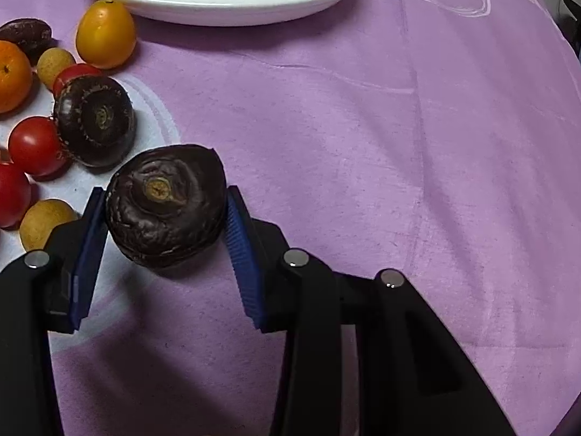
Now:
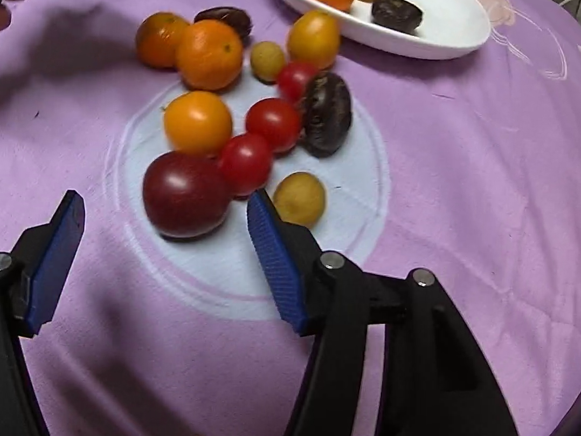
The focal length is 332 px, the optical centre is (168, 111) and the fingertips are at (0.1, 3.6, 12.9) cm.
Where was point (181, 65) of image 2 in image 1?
out of view
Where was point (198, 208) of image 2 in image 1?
out of view
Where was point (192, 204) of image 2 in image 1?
out of view
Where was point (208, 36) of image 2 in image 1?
out of view
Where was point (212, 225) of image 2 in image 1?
out of view
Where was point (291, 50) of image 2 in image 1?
[79, 53]
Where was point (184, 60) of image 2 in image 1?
out of view
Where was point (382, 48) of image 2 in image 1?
[203, 24]
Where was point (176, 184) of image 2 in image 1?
out of view
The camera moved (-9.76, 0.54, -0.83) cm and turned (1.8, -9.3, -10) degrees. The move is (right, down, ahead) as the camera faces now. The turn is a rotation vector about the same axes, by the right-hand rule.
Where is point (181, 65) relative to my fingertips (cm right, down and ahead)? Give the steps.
In image 1: out of view, so can't triangulate
Depth by eye ≈ 20.3 cm
Right of the camera = (x - centre x) · depth / focal length = (181 - 168) · 20.3 / 332 = 0.8 cm
Down from the camera = (y - centre y) · depth / focal length = (65 - 111) · 20.3 / 332 = -2.8 cm
From the fingertips = (right, down, depth) - fingertips = (0.8, -2.8, 20.3) - (0.1, 3.6, 12.9) = (0.7, -6.4, 7.4) cm
Would the fingertips close on that exact spot? no
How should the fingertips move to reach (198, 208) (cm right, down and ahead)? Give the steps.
In image 1: out of view, so can't triangulate
Depth by eye ≈ 12.9 cm
Right of the camera = (x - centre x) · depth / focal length = (198 - 168) · 12.9 / 332 = 1.2 cm
Down from the camera = (y - centre y) · depth / focal length = (208 - 111) · 12.9 / 332 = 3.8 cm
From the fingertips = (right, down, depth) - fingertips = (1.2, 3.8, 12.9) - (0.1, 3.6, 12.9) = (1.1, 0.2, 0.0) cm
Would the fingertips close on that exact spot? yes
